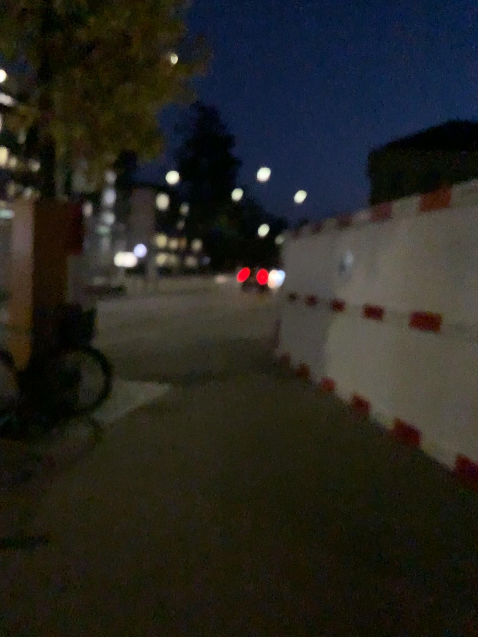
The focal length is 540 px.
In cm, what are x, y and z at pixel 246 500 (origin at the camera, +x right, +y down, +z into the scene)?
(5, 114, 327)

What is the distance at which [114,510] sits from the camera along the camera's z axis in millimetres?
3059

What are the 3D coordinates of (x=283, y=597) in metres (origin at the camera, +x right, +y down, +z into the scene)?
(0.20, 1.22, 2.32)

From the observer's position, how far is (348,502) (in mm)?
3299

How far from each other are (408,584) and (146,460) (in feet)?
6.56

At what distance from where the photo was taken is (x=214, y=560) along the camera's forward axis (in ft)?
8.48

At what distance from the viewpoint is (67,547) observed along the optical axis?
264 centimetres

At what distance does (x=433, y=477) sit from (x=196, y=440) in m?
1.80

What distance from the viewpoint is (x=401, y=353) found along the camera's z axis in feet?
16.3

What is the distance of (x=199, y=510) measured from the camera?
3109 millimetres

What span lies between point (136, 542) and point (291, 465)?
4.89ft

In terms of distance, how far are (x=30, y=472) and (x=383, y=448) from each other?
269 cm

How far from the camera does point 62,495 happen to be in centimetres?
323

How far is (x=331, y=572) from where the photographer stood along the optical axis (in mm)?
2521

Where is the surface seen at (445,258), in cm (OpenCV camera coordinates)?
(163, -41, 425)

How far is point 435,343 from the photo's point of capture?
436 centimetres
